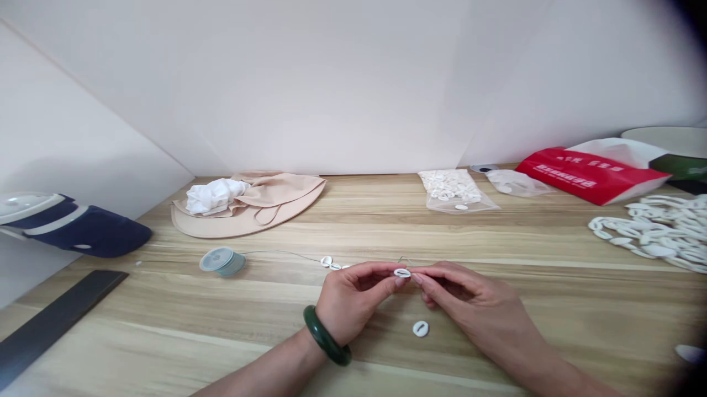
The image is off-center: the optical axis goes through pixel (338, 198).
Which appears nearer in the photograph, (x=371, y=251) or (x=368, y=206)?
(x=371, y=251)

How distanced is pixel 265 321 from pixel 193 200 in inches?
15.02

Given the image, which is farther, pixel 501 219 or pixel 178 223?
pixel 178 223

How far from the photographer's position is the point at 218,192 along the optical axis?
401mm

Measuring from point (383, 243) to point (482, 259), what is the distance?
0.14 metres

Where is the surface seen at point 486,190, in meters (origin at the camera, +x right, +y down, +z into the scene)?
(0.313, -0.023, 0.366)

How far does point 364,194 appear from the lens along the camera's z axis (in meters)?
0.40

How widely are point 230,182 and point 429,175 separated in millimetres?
485

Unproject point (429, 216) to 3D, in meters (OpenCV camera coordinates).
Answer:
(0.172, 0.047, 0.328)

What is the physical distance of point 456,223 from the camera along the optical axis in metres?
0.31

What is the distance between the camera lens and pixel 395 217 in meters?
0.34

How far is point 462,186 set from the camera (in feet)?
1.17

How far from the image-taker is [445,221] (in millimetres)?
315

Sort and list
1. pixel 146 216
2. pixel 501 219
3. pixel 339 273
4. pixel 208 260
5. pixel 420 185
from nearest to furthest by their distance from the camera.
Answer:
1. pixel 339 273
2. pixel 208 260
3. pixel 501 219
4. pixel 420 185
5. pixel 146 216

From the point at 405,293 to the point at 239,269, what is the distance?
0.26 m

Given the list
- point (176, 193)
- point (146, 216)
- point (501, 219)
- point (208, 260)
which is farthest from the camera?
point (176, 193)

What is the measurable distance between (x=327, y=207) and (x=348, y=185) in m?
0.10

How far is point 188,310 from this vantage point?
24.4 centimetres

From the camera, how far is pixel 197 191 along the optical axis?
39.5 centimetres

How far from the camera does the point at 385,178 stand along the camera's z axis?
441 millimetres

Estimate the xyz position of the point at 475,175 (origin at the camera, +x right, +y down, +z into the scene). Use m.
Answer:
(0.322, -0.072, 0.408)

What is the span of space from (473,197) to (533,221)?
97 mm

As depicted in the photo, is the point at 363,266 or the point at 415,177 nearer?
the point at 363,266
